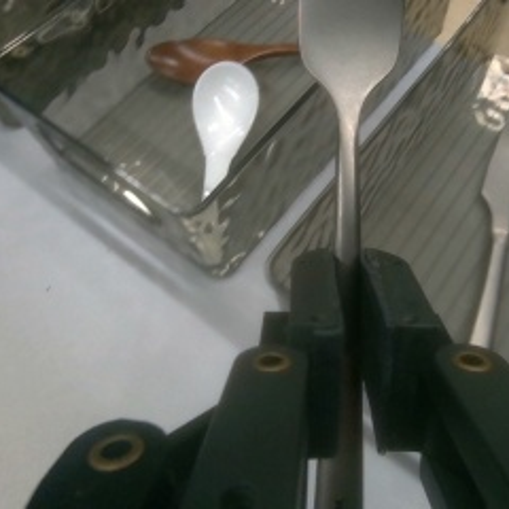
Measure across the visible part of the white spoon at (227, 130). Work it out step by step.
Physical size ≈ 3.2 cm
Edges: (198, 130), (249, 130)
Apparent size = 249 - 198 = 51 px
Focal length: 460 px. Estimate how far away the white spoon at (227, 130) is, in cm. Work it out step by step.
Depth = focal length × physical size / apparent size = 460 × 3.2 / 51 = 28.9 cm
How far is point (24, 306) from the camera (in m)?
0.26
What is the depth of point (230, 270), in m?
0.26
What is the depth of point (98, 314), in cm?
25.8
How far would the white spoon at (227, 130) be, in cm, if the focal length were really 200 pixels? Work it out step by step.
Depth = focal length × physical size / apparent size = 200 × 3.2 / 51 = 12.5 cm
